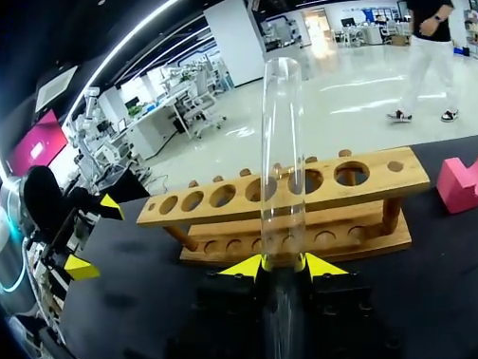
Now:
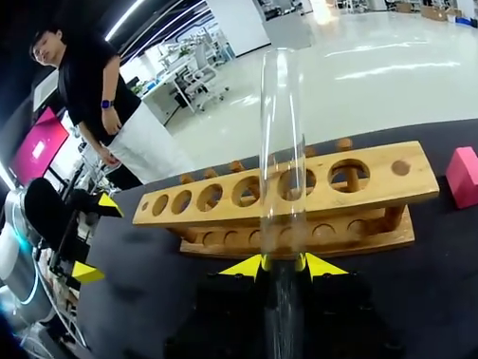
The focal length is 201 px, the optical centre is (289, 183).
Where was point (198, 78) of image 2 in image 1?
[197, 105]
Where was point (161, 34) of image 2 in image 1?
[164, 57]
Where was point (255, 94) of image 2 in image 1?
[252, 124]
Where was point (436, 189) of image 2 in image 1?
[427, 181]
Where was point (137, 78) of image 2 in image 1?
[137, 98]
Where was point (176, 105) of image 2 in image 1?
[174, 130]
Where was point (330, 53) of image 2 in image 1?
[326, 87]
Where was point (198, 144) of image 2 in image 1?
[194, 171]
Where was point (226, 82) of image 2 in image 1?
[223, 111]
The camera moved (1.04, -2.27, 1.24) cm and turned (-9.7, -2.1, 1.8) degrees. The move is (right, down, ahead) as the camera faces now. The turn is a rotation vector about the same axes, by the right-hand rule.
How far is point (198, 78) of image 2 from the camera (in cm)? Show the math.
In image 1: (197, 105)
Lens distortion: too large to triangulate
Depth by eye ≈ 256.4 cm
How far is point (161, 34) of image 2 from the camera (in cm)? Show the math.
In image 1: (164, 57)
Lens distortion: too large to triangulate
Depth by eye ≈ 384.8 cm
